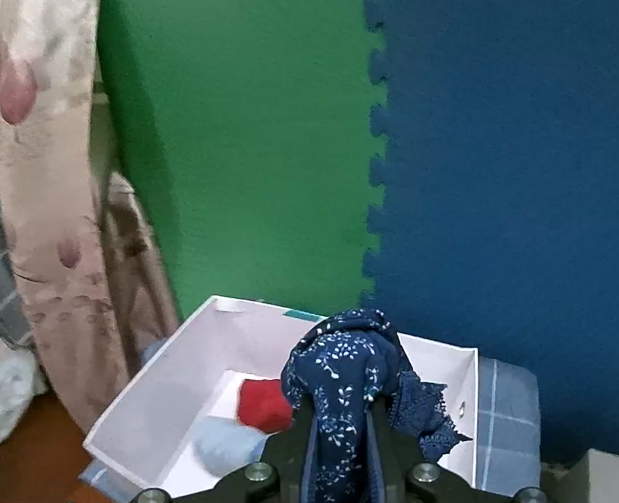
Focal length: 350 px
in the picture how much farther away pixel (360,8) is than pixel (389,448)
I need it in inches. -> Close to 11.4 inches.
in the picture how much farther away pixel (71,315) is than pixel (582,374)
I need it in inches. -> Close to 9.4 inches.
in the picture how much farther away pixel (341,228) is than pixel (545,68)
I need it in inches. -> Close to 10.2 inches.
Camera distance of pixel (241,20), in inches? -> Estimated at 17.9 inches.
